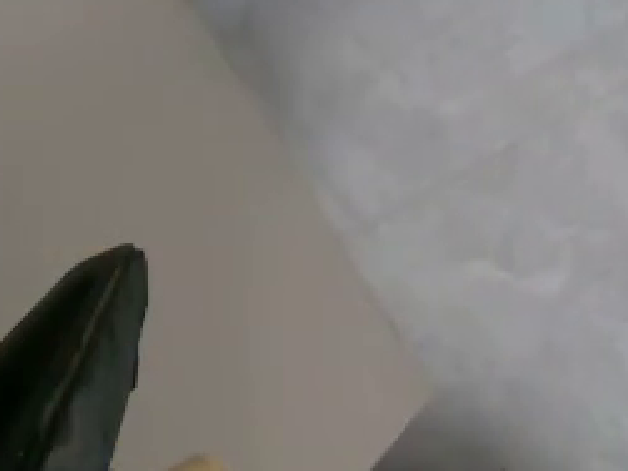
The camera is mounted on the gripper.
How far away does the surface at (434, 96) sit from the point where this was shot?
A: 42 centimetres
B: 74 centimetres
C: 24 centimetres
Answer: B
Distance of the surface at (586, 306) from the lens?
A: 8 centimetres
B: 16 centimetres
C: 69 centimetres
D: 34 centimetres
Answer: C
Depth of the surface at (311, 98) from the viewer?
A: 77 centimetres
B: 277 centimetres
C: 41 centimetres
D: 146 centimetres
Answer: A
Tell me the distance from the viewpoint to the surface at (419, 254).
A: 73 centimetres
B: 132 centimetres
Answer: A
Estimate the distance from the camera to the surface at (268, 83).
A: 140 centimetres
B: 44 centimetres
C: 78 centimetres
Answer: C
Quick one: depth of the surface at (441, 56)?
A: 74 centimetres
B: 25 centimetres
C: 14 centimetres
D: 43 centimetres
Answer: A
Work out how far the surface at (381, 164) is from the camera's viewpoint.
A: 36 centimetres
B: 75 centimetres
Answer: B
